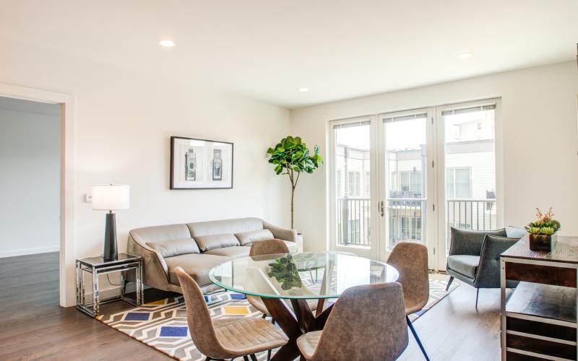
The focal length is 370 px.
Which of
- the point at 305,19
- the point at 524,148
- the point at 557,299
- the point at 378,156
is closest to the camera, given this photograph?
the point at 557,299

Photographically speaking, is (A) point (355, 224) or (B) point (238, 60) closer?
(B) point (238, 60)

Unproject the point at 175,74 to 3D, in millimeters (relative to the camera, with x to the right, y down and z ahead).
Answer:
(-1371, -1292, 4492)

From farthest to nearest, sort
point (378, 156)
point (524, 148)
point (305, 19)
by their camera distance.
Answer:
point (378, 156)
point (524, 148)
point (305, 19)

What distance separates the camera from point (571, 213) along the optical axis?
4.08 m

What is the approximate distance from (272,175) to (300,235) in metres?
1.11

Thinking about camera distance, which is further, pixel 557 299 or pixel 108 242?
pixel 108 242

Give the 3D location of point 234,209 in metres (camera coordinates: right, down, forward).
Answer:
(-0.82, 0.43, 5.56)

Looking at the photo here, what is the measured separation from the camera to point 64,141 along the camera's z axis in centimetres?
377

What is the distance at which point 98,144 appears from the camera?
4.03 m

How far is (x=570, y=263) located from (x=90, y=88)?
4421 mm

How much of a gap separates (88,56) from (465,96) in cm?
450

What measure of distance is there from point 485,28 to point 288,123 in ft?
12.5

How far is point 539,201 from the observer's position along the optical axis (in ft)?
14.0

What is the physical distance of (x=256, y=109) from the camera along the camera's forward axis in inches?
234

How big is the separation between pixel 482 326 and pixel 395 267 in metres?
1.11

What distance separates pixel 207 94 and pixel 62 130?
1941 millimetres

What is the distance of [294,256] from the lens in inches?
121

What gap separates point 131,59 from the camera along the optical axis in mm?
3975

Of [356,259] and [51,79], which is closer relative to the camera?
[356,259]

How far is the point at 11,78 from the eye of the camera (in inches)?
136

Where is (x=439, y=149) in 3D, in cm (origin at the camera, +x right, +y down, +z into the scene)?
(209, -43, 514)

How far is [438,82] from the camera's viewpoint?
195 inches
